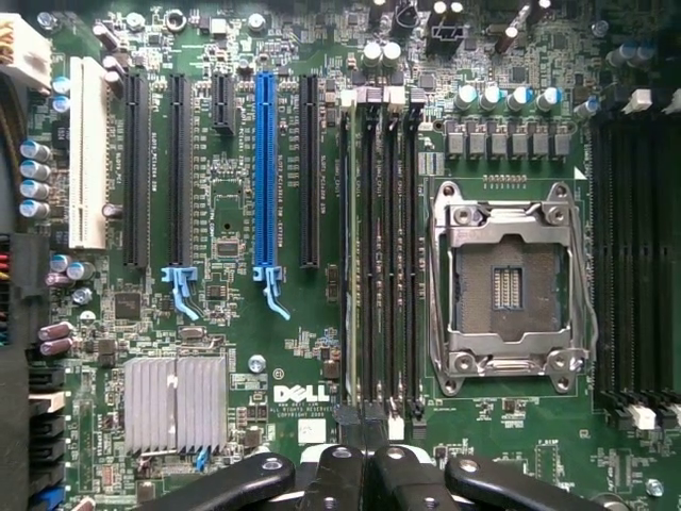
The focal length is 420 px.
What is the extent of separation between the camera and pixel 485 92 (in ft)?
0.659

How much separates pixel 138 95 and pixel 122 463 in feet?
0.576

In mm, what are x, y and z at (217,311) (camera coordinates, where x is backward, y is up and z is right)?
(-202, -25, -59)

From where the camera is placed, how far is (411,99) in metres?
0.188

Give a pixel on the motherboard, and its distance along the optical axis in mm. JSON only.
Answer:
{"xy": [245, 351], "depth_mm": 203}

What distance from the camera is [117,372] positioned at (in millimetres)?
201

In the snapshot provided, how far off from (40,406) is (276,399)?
0.349 feet

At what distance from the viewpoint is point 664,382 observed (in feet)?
0.674

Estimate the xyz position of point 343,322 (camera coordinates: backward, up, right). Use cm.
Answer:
(-20.2, -3.0, 0.2)

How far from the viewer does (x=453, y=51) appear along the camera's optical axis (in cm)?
20.7

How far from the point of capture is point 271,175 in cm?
19.7

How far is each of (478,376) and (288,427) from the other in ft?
0.311

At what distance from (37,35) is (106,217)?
0.296ft

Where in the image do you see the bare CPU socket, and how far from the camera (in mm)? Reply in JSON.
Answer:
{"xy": [511, 282], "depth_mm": 205}

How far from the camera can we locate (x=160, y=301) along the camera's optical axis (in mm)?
202

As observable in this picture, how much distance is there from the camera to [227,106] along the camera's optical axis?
0.641 ft
